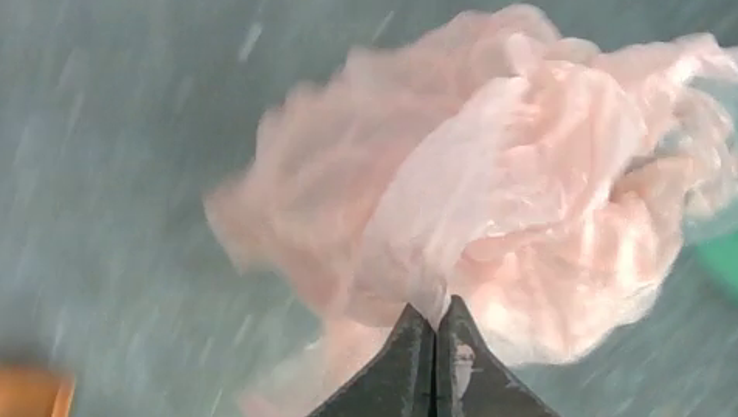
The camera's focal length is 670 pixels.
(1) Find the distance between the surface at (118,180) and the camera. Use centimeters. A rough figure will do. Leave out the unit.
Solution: 40
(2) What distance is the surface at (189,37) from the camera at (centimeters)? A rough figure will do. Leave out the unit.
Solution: 43
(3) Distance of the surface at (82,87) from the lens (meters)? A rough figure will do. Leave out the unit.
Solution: 0.40
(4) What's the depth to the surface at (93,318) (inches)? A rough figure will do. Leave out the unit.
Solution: 15
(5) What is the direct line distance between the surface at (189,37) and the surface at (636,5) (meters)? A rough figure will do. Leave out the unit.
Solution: 0.42
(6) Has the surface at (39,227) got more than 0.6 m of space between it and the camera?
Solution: Nope.
